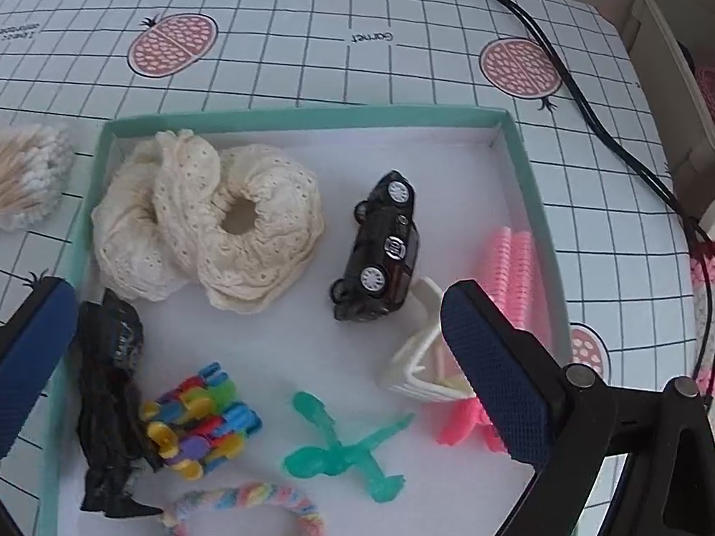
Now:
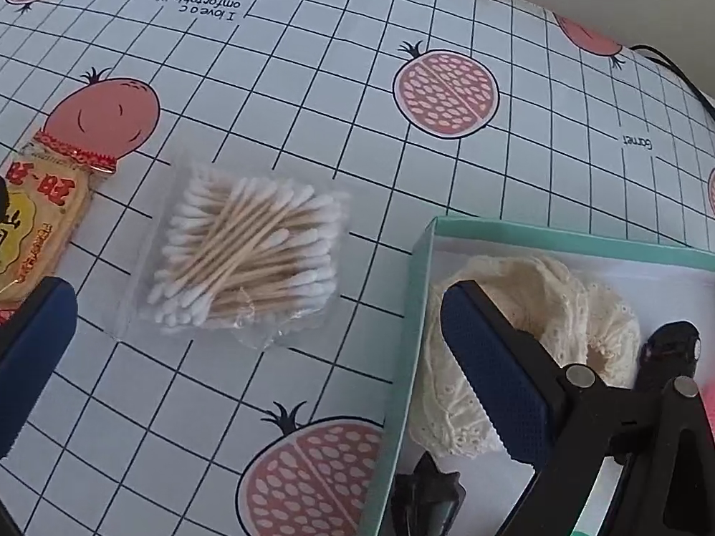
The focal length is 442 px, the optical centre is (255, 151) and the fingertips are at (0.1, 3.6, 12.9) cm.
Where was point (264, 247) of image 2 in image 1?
[11, 165]
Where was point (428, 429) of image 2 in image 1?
[104, 270]
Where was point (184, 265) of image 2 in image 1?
out of view
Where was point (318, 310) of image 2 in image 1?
[46, 202]
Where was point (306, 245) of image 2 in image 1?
[32, 159]
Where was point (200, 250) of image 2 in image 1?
out of view
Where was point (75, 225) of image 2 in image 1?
out of view
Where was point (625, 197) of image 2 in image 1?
[346, 84]
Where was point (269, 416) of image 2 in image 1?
[27, 281]
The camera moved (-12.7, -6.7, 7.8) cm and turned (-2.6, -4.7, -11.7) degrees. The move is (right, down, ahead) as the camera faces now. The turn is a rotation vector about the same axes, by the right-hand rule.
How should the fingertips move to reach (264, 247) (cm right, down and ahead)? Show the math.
Match in image 1: (11, 165)
Lens distortion: too large to triangulate
Estimated depth ≈ 16.6 cm
Right of the camera = (x − centre x) × depth / focal length = (264 − 255) × 16.6 / 442 = 0.3 cm
Down from the camera = (y − centre y) × depth / focal length = (247 − 151) × 16.6 / 442 = 3.6 cm
Offset = (right, down, depth) − fingertips = (0.3, 3.6, 16.6) − (0.1, 3.6, 12.9) = (0.2, 0.0, 3.7) cm
Between the fingers? no
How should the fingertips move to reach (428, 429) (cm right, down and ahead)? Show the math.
Match in image 1: (104, 270)
Lens distortion: too large to triangulate
Estimated depth ≈ 12.5 cm
Right of the camera ≈ 6.2 cm
Down from the camera ≈ 9.8 cm
Offset = (right, down, depth) − fingertips = (6.2, 9.8, 12.5) − (0.1, 3.6, 12.9) = (6.1, 6.2, -0.4) cm
Between the fingers? no
